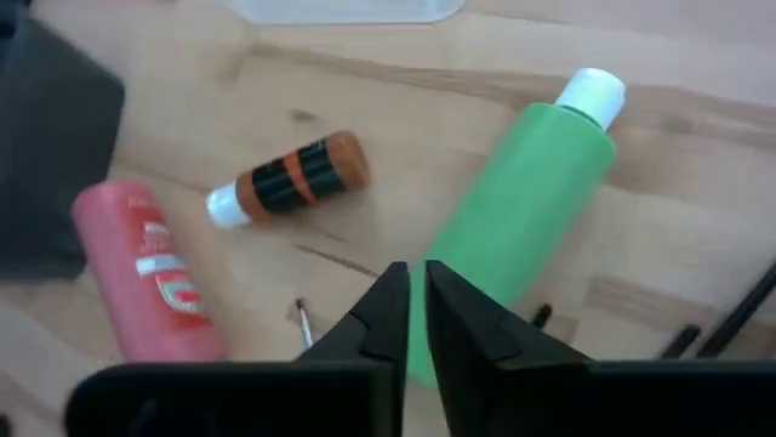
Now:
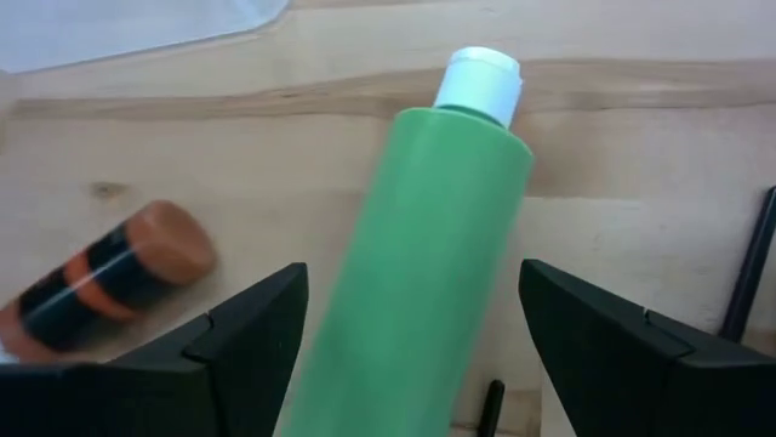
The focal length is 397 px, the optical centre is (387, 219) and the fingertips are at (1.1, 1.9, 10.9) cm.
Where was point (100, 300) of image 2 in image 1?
[302, 185]
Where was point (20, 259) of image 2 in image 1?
[240, 150]
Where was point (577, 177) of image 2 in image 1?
[651, 180]
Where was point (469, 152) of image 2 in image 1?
[571, 139]
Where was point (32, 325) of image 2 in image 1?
[258, 190]
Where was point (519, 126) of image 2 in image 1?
[614, 132]
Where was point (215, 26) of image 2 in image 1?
[403, 14]
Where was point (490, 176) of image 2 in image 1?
[582, 158]
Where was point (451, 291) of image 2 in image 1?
[535, 225]
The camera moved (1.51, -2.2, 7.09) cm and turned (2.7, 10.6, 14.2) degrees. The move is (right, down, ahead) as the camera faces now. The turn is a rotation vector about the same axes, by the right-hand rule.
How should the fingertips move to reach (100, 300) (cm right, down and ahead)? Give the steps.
Same point in image 1: (302, 185)
Lens distortion: small
Corrected for the turn = (302, 185) rotated by (-2.7, -10.6, -14.2) degrees = (218, 235)
Shift in x = 218 - 100 = 118 px
Pixels from centre = 218 - 387 = -169 px
Depth = (focal length * move right - pixels from centre * move ahead) / shift = (397 * 1.51 - (-169) * 7.09) / 118 = (599.47 - (-1198.21)) / 118 = 1797.68 / 118 = 15.2 cm
Right of the camera: about -11.2 cm
Down from the camera: about 3.2 cm
From the fingertips = (right, down, depth) - fingertips = (-11.2, 3.2, 15.2) - (1.1, 1.9, 10.9) = (-12.3, 1.3, 4.3) cm
Between the fingers? no
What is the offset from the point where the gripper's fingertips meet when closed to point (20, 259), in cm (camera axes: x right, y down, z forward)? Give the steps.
Same point in image 1: (240, 150)
Lens distortion: small
Corrected for the turn = (240, 150) rotated by (-2.7, -10.6, -14.2) degrees = (139, 214)
Shift in x = 139 - 20 = 119 px
Pixels from centre = 139 - 387 = -248 px
Depth = (focal length * move right - pixels from centre * move ahead) / shift = (397 * 1.51 - (-248) * 7.09) / 119 = (599.47 - (-1758.32)) / 119 = 2357.79 / 119 = 19.8 cm
Right of the camera: about -18.6 cm
Down from the camera: about 2.0 cm
From the fingertips = (right, down, depth) - fingertips = (-18.6, 2.0, 19.8) - (1.1, 1.9, 10.9) = (-19.7, 0.1, 8.9) cm
Between the fingers? no
